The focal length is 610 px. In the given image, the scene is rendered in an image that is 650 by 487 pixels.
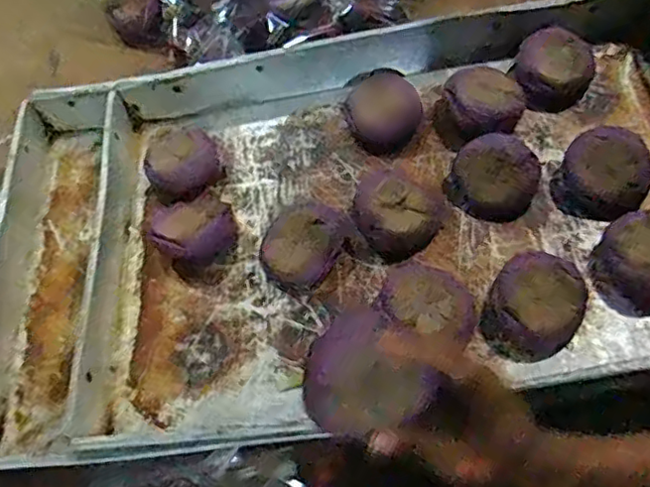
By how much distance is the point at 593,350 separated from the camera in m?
0.53

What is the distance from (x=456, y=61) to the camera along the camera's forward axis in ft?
2.30

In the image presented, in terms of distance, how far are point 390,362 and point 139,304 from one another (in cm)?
36.6

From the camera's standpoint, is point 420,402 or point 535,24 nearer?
point 420,402

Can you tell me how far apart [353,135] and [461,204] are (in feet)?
0.49

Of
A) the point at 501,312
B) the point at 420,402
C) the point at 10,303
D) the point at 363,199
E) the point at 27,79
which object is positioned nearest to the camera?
the point at 420,402

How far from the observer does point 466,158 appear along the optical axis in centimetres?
60.7

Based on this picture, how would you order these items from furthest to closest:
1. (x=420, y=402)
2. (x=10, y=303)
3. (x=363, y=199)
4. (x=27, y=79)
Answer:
(x=27, y=79) → (x=10, y=303) → (x=363, y=199) → (x=420, y=402)

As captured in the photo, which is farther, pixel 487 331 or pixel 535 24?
pixel 535 24

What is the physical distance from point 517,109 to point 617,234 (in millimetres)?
180

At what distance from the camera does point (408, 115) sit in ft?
2.09

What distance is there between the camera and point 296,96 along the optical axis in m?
0.72

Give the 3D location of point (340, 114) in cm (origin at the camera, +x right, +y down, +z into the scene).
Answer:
(1.9, -14.7, 69.5)

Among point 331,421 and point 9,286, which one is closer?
point 331,421

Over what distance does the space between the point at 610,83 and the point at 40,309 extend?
0.65 meters

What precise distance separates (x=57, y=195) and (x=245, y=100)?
0.24 metres

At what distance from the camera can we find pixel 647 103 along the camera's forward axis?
63.3cm

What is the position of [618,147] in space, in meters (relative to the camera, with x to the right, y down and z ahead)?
(0.281, -0.092, 0.570)

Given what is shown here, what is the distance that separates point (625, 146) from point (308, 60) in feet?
1.15

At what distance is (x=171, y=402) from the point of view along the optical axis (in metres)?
0.57

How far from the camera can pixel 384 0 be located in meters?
0.85

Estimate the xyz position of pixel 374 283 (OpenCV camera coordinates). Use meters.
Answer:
(0.049, 0.039, 0.599)

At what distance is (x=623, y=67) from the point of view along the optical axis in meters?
0.66
